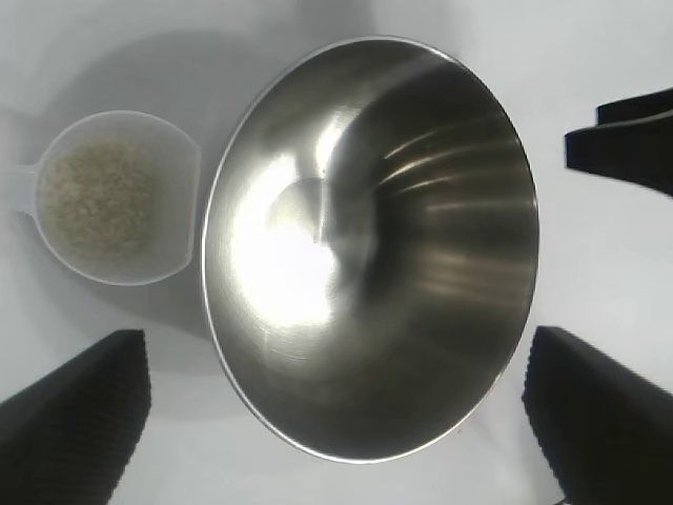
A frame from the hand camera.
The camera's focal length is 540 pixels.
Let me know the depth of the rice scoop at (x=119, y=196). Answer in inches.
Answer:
11.5 in.
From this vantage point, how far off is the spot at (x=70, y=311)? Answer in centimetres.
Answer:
29.0 cm.
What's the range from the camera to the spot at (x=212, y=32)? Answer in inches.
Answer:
12.5 in.
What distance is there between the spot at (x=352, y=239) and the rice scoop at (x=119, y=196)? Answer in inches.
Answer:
5.7 in.
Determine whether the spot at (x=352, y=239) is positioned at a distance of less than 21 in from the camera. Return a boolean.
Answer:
True
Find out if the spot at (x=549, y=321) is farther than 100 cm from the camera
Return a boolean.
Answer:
False
